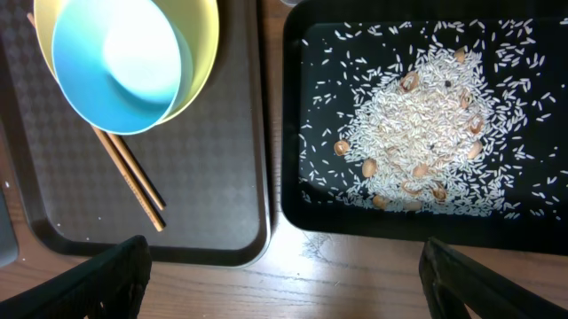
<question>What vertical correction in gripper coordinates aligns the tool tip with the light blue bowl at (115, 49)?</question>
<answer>up by 52 mm</answer>
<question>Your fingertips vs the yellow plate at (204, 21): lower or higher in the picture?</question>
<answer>lower</answer>
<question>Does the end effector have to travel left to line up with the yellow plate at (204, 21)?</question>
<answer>yes</answer>
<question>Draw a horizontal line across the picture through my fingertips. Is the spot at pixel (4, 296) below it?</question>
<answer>yes</answer>
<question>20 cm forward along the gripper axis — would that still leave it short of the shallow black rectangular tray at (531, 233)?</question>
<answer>no</answer>
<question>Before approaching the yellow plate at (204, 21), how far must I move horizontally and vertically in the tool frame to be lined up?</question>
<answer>left by 69 mm, up by 76 mm</answer>
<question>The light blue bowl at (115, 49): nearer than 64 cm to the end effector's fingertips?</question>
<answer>yes</answer>
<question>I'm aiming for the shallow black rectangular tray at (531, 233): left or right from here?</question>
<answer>right</answer>
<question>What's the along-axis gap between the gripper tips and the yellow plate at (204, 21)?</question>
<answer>209 mm</answer>
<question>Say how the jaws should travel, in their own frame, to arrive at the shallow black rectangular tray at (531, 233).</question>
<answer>right by 213 mm, down by 89 mm, forward by 125 mm</answer>
